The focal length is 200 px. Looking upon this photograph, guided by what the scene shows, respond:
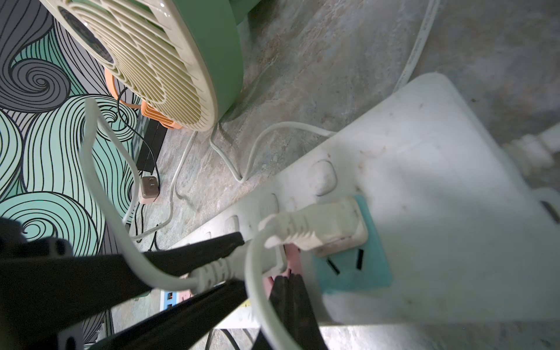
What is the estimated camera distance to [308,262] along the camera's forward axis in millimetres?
100

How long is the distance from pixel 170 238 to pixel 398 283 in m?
0.333

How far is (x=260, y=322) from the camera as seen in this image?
0.199 feet

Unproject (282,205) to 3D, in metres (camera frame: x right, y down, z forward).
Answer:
(-0.001, 0.019, 0.120)

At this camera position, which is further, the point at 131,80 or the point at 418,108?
the point at 131,80

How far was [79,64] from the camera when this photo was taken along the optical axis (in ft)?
1.654

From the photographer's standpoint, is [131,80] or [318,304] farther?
[131,80]

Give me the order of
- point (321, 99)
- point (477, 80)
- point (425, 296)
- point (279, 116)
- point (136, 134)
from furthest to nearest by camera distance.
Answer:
point (136, 134), point (279, 116), point (321, 99), point (477, 80), point (425, 296)

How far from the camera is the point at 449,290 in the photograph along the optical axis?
0.217ft

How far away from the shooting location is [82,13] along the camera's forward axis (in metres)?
0.147

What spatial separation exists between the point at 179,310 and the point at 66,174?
67.0 centimetres

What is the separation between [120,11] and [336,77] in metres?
0.154

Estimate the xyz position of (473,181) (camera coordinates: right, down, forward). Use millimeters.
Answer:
(62, 3, 64)

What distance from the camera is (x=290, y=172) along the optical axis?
11.9cm

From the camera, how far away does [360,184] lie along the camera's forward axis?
89mm

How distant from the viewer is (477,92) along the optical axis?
89 millimetres

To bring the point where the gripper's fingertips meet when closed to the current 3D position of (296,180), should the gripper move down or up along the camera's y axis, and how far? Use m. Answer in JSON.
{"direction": "up", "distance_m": 0.046}

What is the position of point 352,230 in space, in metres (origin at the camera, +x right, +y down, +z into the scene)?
(0.028, 0.023, 0.082)

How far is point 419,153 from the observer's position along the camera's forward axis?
2.94 inches

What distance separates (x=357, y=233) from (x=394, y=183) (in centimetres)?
2.4

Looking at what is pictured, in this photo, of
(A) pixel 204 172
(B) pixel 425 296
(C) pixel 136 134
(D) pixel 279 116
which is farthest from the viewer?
(C) pixel 136 134

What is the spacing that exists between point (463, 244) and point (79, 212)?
2.514ft

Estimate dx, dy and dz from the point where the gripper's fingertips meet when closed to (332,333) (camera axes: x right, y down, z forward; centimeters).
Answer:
(2.8, 3.9, 2.2)

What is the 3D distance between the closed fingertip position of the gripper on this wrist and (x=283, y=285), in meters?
0.011

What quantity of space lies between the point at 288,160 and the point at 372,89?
7.7 centimetres

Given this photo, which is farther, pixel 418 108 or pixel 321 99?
pixel 321 99

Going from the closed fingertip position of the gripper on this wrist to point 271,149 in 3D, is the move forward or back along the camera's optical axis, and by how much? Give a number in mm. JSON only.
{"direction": "forward", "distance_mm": 86}
